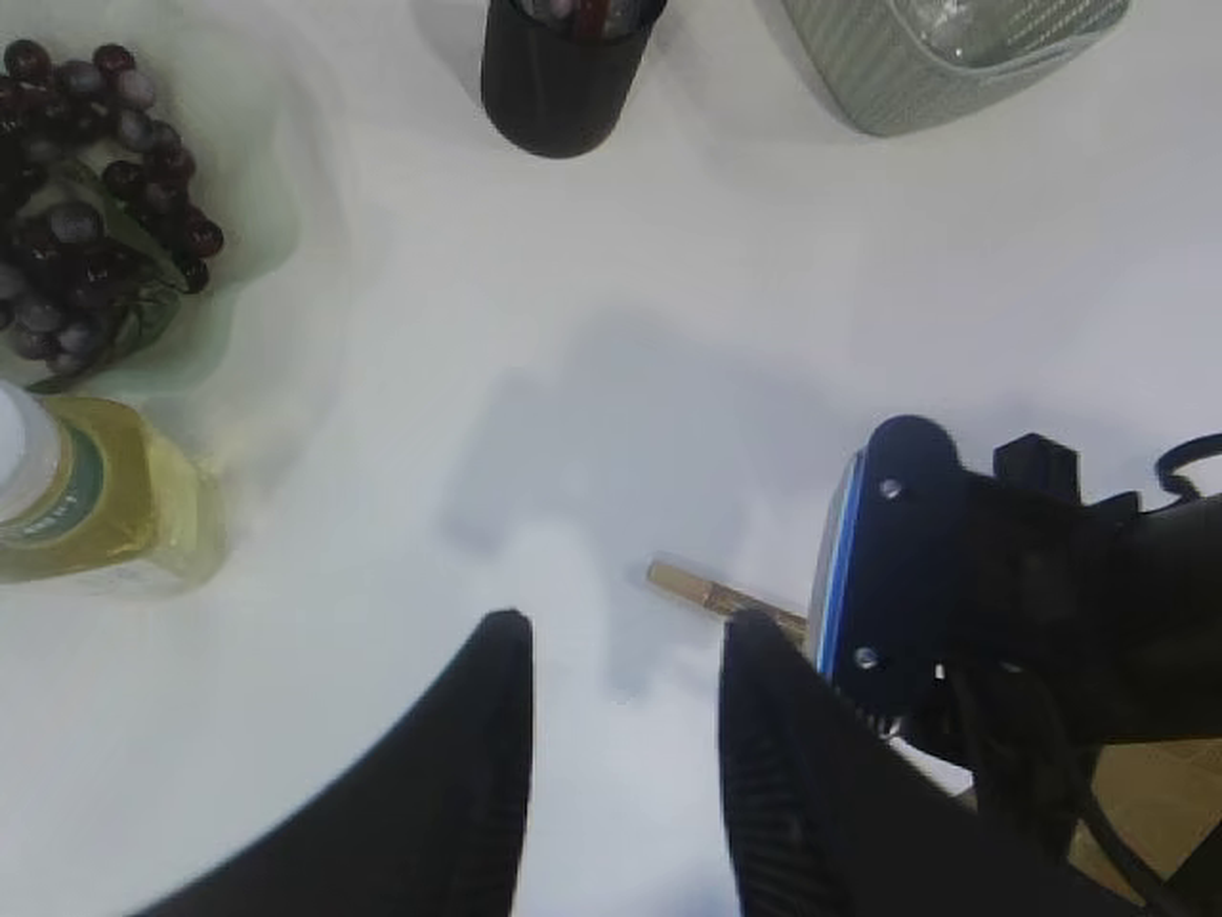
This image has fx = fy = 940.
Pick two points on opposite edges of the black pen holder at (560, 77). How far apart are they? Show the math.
True size ≈ 8.1 cm
Opposite edges: (482, 80), (632, 80)
Size in the image = 632 - 482 = 150 px
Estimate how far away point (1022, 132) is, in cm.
59.0
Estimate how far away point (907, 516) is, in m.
0.227
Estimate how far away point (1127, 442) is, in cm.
55.5
